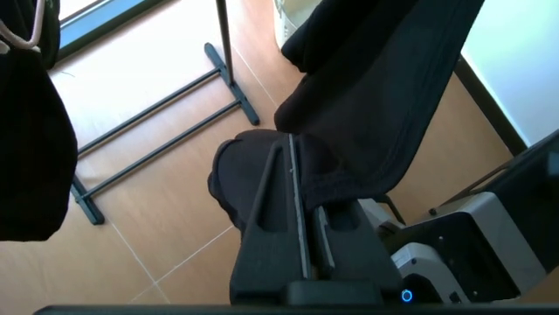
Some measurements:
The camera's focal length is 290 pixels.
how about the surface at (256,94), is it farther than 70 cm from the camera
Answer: Yes
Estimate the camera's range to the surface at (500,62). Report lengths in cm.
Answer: 119.5 cm
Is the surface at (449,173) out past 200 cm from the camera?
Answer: No
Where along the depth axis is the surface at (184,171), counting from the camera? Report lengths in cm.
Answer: 119.7 cm
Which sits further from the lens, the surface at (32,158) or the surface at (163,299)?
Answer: The surface at (163,299)
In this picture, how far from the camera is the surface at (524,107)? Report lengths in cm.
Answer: 122.9 cm
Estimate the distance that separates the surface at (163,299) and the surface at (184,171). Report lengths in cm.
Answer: 54.0 cm
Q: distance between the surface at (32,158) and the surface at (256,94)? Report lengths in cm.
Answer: 88.8 cm
